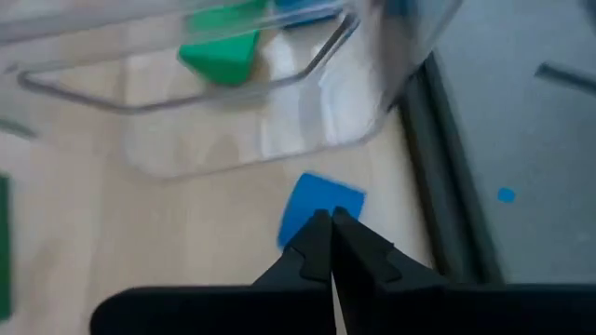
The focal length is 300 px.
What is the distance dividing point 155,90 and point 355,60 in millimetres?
113

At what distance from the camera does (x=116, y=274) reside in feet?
0.444

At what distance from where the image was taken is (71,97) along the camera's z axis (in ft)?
0.556

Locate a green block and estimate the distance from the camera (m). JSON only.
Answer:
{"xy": [221, 54], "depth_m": 0.153}

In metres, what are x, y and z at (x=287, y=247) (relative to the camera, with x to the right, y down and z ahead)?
(-0.003, 0.019, 0.075)

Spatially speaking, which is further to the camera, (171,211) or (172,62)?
(172,62)

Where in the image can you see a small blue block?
(319, 206)

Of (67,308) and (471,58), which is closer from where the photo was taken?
(67,308)

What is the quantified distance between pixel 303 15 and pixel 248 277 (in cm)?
14.7

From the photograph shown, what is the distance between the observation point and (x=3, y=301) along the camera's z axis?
13.3 cm

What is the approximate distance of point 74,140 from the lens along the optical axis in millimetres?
160

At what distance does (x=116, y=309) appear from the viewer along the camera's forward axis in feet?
0.115

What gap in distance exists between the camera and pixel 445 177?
12.7 cm

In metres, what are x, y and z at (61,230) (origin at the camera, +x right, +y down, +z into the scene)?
(-0.115, 0.029, 0.144)

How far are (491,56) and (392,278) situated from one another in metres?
0.152

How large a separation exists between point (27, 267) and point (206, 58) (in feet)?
0.427

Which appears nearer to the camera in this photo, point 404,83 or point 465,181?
point 465,181

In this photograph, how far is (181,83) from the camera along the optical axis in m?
0.168

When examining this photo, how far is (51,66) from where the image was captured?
178mm
